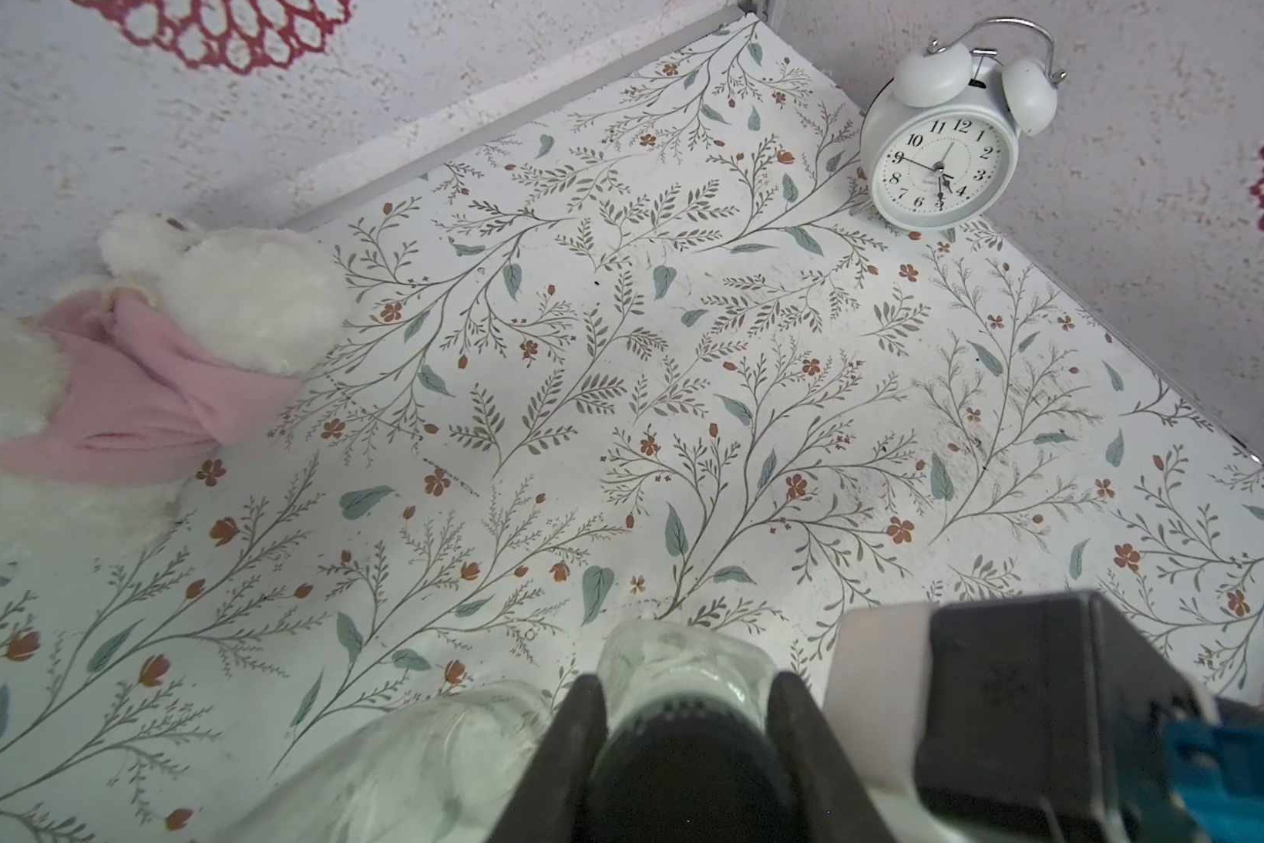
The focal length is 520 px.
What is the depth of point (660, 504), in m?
0.340
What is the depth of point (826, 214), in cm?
44.3
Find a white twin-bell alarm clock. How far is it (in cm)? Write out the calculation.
Location: (949, 116)
Edges: (894, 76), (1016, 158)
Size in pixels = sqrt((1016 - 894)**2 + (158 - 76)**2) = 147 px
True size ~ 10.4 cm
Depth = focal length * true size / size in pixels = 520 * 10.4 / 147 = 36.8 cm
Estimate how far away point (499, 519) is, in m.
0.328
